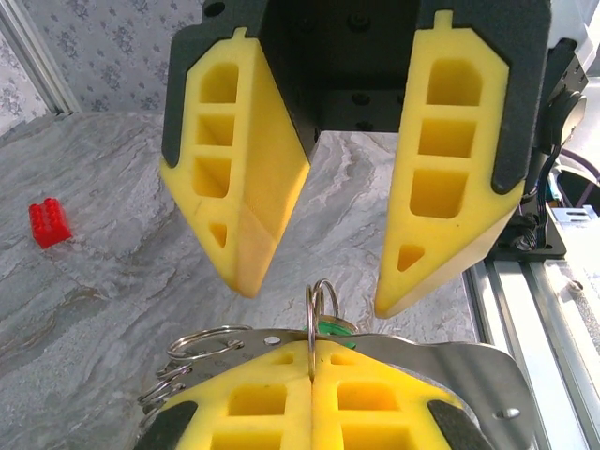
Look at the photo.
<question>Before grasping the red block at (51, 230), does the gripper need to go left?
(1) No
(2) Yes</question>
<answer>2</answer>
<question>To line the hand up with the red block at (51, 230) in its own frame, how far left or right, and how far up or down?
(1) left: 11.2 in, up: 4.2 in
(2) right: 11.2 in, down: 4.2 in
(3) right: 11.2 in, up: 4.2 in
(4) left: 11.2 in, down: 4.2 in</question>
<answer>4</answer>
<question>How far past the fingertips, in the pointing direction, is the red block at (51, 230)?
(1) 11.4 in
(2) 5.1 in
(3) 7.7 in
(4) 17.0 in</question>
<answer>1</answer>
